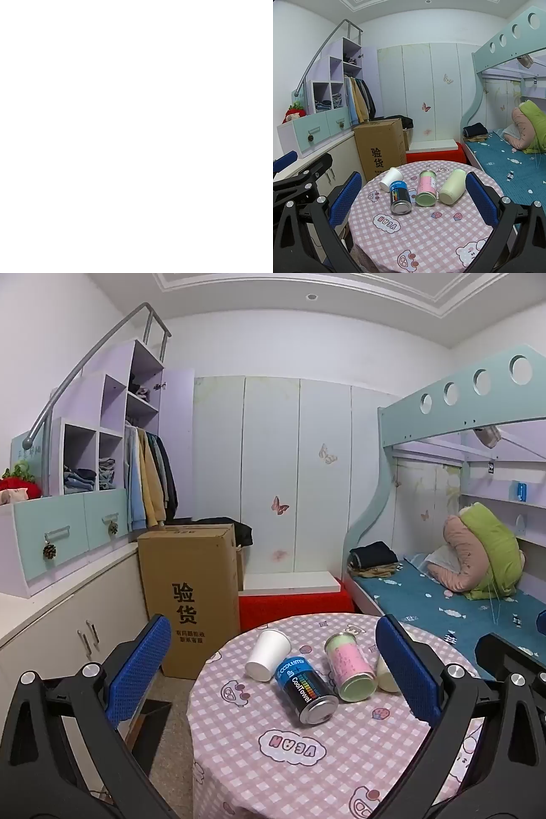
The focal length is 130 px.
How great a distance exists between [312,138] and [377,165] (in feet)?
2.383

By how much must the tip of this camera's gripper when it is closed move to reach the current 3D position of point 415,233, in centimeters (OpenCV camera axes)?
(1.3, 23.2, 15.9)

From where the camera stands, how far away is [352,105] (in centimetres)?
132.0

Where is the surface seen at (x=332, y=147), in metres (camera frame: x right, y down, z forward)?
(-0.645, 0.087, 0.948)

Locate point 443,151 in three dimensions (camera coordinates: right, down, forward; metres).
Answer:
(0.432, 0.186, 1.614)

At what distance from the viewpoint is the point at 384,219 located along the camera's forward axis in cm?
34.4

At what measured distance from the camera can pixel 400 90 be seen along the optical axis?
1.770 metres

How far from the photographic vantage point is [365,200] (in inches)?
17.09

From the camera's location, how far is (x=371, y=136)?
1228 mm

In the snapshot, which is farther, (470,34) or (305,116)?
(470,34)

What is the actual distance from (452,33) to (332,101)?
6.169 feet

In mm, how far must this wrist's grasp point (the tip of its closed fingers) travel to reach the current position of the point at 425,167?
525

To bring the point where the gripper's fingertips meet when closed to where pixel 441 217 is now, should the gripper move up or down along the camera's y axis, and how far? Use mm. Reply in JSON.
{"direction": "down", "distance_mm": 210}

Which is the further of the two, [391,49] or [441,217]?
[391,49]

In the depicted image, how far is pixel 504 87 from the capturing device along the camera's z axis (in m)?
1.504

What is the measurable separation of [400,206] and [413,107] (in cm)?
160.2

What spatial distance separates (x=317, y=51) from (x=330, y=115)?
2.226ft

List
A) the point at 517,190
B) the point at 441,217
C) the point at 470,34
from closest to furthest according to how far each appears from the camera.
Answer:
the point at 441,217
the point at 517,190
the point at 470,34

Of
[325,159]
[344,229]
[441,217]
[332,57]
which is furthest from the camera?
[332,57]

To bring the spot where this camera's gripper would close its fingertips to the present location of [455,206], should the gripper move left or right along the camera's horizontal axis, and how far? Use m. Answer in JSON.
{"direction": "right", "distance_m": 0.144}

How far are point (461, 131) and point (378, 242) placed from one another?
179.2 cm

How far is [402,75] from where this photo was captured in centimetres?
170.3

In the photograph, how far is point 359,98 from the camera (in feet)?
4.607

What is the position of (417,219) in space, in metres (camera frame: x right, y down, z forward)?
(0.023, 0.253, 0.336)

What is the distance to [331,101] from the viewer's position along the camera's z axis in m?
1.065

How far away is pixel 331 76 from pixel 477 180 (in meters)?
1.697

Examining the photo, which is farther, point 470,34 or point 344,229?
point 470,34
